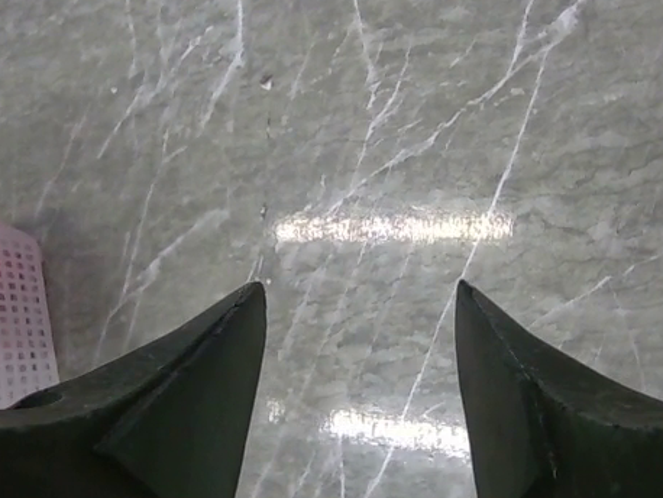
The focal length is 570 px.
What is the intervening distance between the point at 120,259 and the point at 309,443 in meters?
0.24

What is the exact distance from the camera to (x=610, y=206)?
1.095 feet

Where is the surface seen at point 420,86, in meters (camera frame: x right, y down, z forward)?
(0.064, -0.116, 0.399)

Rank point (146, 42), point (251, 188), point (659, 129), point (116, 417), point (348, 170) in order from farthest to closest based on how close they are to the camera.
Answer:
point (146, 42), point (251, 188), point (348, 170), point (659, 129), point (116, 417)

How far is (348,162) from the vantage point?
16.67 inches

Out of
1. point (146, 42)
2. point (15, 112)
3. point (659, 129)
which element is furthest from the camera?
point (15, 112)

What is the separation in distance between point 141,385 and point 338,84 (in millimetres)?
378

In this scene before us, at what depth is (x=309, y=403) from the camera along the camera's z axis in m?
0.42

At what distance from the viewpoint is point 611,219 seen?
33.3 centimetres

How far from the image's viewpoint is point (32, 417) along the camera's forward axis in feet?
0.22

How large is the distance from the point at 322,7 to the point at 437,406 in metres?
0.31

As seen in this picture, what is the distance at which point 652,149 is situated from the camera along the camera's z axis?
0.32m

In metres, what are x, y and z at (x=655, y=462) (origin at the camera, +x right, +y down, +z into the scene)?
(0.026, 0.017, 0.044)

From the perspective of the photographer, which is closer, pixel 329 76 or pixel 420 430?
pixel 420 430

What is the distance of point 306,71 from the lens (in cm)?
44.7

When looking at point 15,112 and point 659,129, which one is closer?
point 659,129

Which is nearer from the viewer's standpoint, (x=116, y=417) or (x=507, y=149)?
(x=116, y=417)

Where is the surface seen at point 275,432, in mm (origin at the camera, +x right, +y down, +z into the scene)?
(-41, 137, 438)

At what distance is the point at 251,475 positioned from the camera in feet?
1.46

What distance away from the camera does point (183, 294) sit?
0.49 meters

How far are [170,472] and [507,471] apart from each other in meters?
0.05

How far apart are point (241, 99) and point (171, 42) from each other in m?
0.10

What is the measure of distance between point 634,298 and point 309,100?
0.27 meters
